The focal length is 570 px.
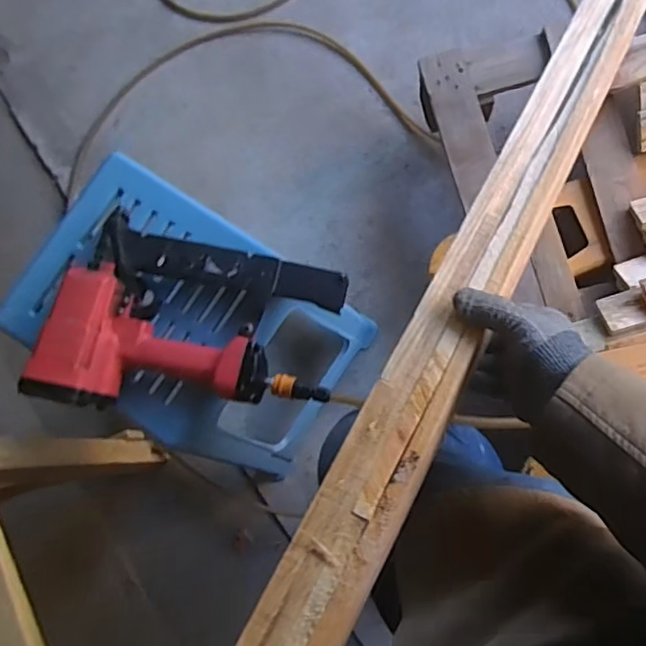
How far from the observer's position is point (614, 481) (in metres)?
0.38

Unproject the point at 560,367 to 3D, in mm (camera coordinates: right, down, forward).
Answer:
(181, 34, 413)

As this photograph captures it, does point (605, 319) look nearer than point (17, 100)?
Yes

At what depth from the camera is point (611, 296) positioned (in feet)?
2.81

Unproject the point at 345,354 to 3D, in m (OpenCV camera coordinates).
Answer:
(0.046, 0.061, 1.040)

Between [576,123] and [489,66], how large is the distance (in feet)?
1.83

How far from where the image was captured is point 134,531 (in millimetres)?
1248

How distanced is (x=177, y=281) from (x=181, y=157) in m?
0.60

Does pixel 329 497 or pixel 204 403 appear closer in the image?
pixel 329 497

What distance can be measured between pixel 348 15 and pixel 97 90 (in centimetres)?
57.9

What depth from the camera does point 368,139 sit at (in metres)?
1.22

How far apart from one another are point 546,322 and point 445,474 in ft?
0.63

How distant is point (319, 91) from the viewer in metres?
1.28

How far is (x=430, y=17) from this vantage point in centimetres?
123.4

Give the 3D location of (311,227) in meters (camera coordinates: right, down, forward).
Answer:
(-0.016, -0.191, 1.205)

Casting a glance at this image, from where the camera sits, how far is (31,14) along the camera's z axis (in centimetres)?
150.0

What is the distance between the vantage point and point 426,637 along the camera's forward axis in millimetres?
463

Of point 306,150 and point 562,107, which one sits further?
point 306,150

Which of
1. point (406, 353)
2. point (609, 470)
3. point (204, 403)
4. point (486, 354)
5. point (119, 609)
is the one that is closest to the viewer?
point (609, 470)

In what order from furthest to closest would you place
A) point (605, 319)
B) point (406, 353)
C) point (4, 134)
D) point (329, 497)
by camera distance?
1. point (4, 134)
2. point (605, 319)
3. point (406, 353)
4. point (329, 497)

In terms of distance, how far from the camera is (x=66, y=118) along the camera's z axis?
4.627 feet

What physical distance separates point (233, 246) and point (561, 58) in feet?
1.36

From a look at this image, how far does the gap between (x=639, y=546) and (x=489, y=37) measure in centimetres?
114.1
